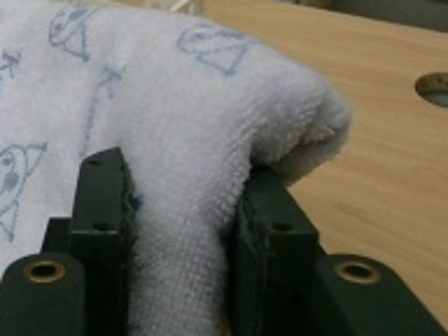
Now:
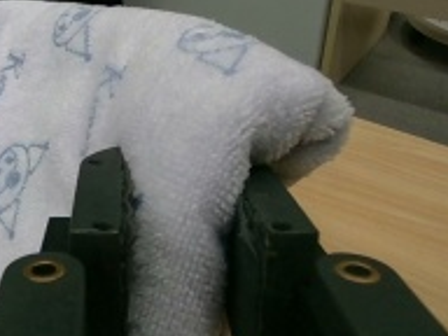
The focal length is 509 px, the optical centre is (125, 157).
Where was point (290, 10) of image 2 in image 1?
out of view
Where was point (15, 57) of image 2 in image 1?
moved
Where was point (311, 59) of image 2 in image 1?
out of view
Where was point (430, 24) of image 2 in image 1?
out of view
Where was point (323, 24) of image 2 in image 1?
out of view
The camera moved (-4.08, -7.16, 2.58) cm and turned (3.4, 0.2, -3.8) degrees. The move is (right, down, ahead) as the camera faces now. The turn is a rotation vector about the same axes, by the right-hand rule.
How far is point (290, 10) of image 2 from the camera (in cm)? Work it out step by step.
In image 1: out of view, so can't triangulate
Depth ≈ 141.7 cm
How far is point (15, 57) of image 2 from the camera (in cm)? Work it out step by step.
In image 1: it moved, so can't triangulate
Depth ≈ 15.8 cm
